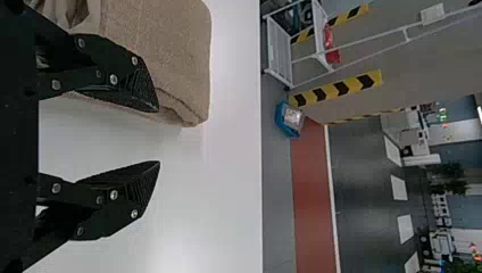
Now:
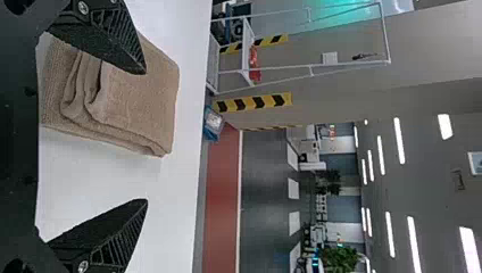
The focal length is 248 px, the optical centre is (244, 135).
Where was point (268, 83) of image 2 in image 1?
[351, 63]
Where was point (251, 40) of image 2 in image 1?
[324, 20]
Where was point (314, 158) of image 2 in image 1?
[422, 150]
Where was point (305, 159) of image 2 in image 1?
[409, 153]
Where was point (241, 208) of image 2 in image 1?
[336, 211]
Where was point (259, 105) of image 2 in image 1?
[343, 91]
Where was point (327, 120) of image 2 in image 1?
[437, 95]
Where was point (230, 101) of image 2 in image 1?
[308, 93]
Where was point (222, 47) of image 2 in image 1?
[292, 37]
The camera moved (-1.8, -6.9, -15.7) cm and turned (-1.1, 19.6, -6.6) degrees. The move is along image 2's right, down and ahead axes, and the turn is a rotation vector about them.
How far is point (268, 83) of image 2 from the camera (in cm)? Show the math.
In image 1: (351, 63)
Lens distortion: small
With the camera's turn undone = (351, 63) rotated by (1.1, -19.6, 6.6) degrees = (268, 71)
Shift in y = 71 - 83 = -12 px
Pixels from centre = 71 - 135 = -64 px
Depth = (focal length * move down - pixels from centre * move ahead) / shift = (248 * (-6.9) - (-64) * (-15.7)) / (-12) = (-1711.2 - 1004.8) / (-12) = -2716 / (-12) = 226.3 cm
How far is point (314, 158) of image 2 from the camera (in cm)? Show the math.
In image 1: (422, 150)
Lens distortion: small
With the camera's turn undone = (422, 150) rotated by (1.1, -19.6, 6.6) degrees = (313, 156)
Shift in y = 156 - 158 = -2 px, too small to triangulate
Depth ~ 907.6 cm
